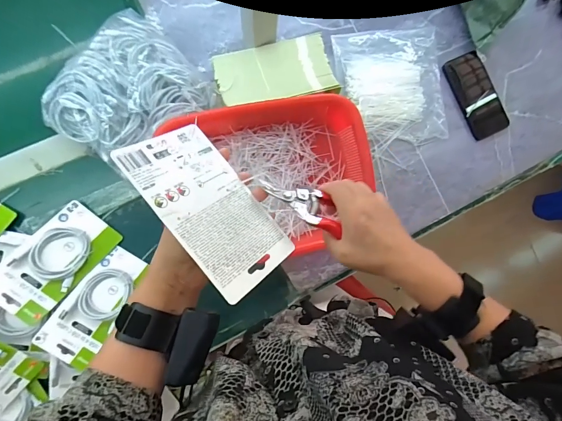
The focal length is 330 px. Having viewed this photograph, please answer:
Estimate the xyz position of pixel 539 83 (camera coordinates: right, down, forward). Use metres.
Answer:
(0.544, -0.268, 0.646)

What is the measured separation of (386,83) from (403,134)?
4.02 inches

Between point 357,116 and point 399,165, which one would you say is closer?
point 357,116

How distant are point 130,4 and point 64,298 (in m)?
0.525

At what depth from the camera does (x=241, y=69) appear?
0.523 m

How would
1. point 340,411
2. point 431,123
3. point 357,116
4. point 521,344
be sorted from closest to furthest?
point 340,411, point 521,344, point 357,116, point 431,123

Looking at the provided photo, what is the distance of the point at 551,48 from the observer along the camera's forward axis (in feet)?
2.150

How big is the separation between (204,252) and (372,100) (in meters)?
0.454

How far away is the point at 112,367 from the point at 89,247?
0.329 m

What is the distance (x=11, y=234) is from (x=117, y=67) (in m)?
0.325

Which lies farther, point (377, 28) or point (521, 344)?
point (377, 28)

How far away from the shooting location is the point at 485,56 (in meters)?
0.630

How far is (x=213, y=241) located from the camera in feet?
1.089

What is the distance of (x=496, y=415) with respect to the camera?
215 millimetres

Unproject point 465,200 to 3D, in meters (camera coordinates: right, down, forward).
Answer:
(0.369, -0.020, 0.627)

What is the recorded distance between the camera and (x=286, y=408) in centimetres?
25.6

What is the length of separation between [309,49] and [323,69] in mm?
40

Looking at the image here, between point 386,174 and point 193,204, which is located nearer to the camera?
point 193,204

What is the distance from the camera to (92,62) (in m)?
0.549

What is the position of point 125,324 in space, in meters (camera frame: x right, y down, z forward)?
(-0.144, 0.106, 0.328)

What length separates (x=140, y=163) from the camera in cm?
33.1

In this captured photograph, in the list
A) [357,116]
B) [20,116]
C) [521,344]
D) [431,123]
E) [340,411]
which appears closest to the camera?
[340,411]

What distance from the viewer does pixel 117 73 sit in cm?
56.0
